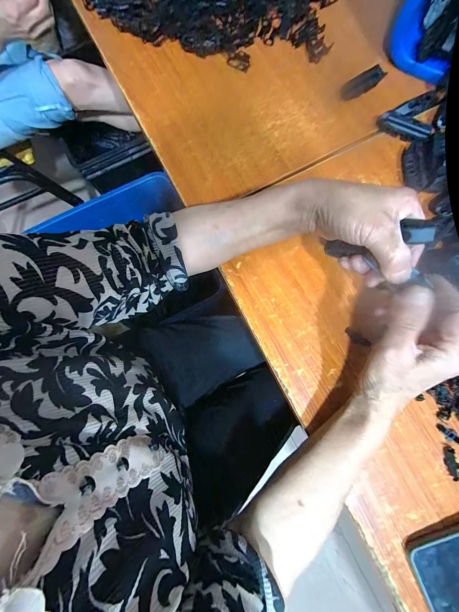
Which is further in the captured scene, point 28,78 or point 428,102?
point 28,78

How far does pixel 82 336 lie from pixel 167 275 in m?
0.110

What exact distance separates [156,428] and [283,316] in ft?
0.659

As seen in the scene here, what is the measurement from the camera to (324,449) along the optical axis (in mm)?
254

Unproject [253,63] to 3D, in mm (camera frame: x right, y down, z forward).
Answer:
(39, -394, 397)

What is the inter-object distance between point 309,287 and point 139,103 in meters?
0.393

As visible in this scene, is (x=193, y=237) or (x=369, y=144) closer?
(x=193, y=237)

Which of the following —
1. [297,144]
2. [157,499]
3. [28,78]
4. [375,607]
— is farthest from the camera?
[375,607]

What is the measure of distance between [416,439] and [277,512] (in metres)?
0.188

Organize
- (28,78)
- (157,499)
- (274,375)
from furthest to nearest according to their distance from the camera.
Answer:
(28,78), (274,375), (157,499)

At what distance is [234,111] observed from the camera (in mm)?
383

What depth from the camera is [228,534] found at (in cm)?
25.8

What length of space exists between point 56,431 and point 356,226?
0.298 m

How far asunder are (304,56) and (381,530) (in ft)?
2.225

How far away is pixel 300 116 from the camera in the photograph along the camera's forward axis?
37.8 cm

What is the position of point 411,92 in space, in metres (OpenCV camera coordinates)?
(0.280, -0.327, 0.375)

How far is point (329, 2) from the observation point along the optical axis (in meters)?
0.422

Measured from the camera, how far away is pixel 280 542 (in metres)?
0.245

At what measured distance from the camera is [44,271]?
0.198 meters

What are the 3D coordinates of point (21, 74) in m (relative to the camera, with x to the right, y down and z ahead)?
(-0.440, -0.489, 0.517)

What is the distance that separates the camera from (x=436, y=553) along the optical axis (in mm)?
263

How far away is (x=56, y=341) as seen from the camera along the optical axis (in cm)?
22.3

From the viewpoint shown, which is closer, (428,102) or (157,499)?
(157,499)
